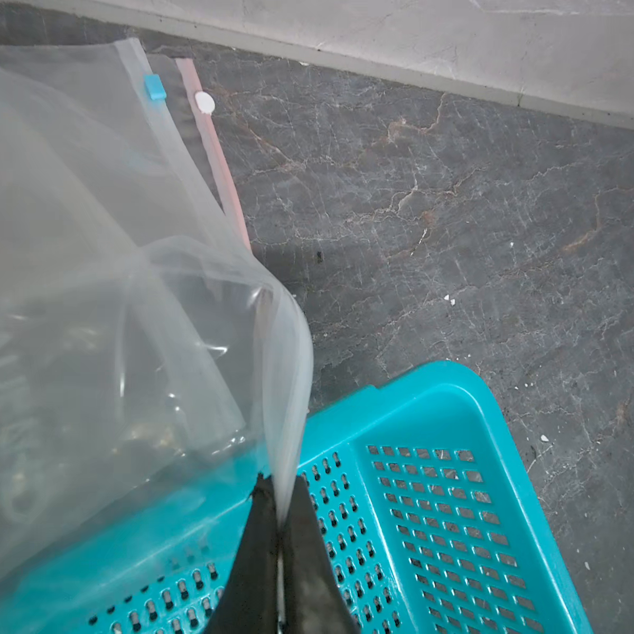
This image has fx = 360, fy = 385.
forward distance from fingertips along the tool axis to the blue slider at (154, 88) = 23.0 centimeters
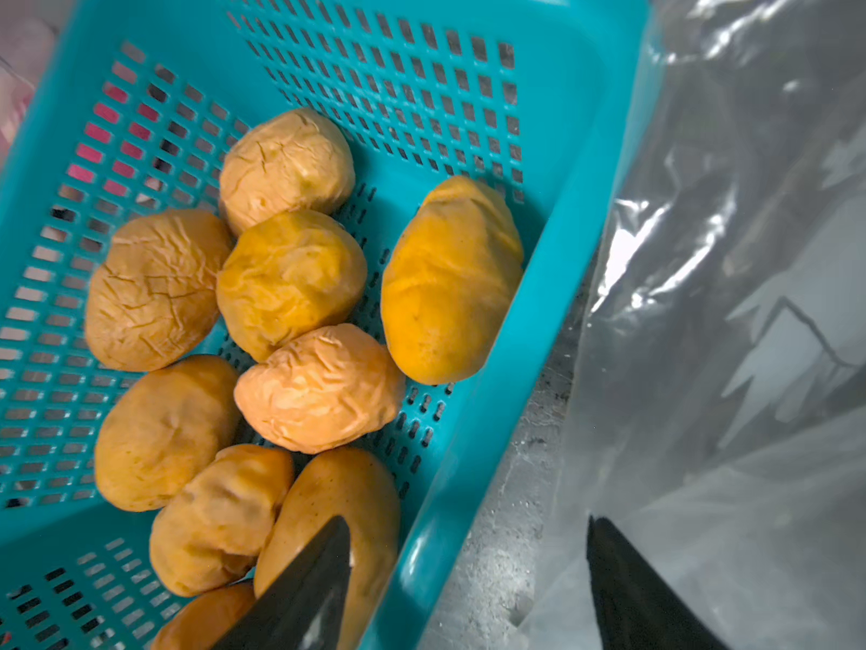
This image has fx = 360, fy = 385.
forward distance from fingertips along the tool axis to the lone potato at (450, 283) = 7.2 centimeters
